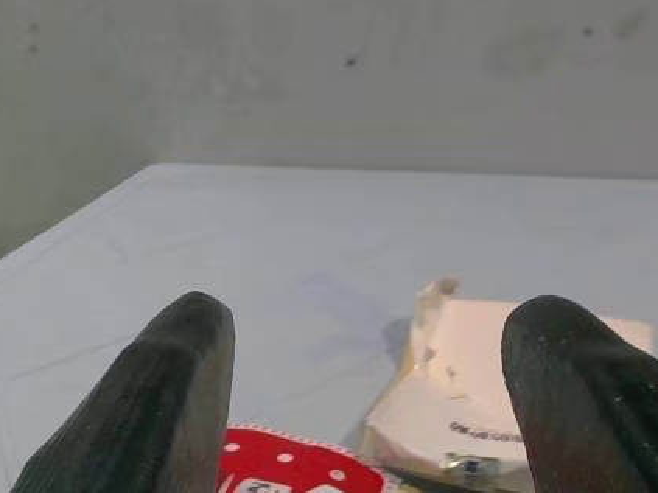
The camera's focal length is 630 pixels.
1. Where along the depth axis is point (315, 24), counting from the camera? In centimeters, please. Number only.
84.1
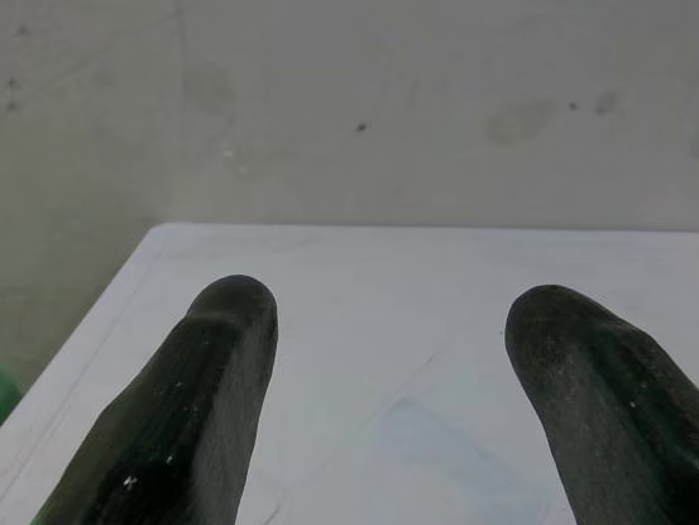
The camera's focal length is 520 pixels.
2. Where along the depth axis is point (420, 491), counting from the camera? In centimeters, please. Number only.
27.8
